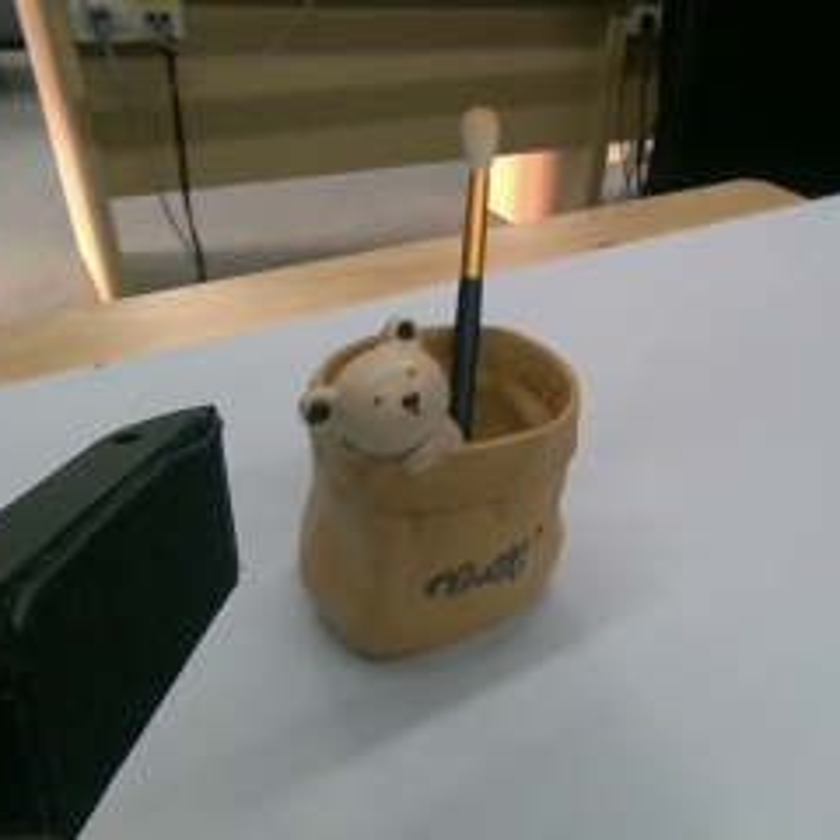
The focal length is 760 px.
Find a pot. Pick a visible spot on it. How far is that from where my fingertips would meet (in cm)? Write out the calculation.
Where the fingertips would meet: at (595, 432), depth ≈ 11.2 cm
Pot: at (435, 509), depth ≈ 20.0 cm
Forward = object depth − fingertip depth = 20.0 − 11.2 = 8.8 cm
Right of the fingertips ≈ -3.4 cm
Down from the fingertips ≈ 2.2 cm
Distance = √(forward² + right² + down²) = √(8.8² + (-3.4)² + 2.2²) = 9.7 cm
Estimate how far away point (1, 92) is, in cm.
302.0
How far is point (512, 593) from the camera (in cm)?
23.4
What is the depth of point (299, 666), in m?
0.226
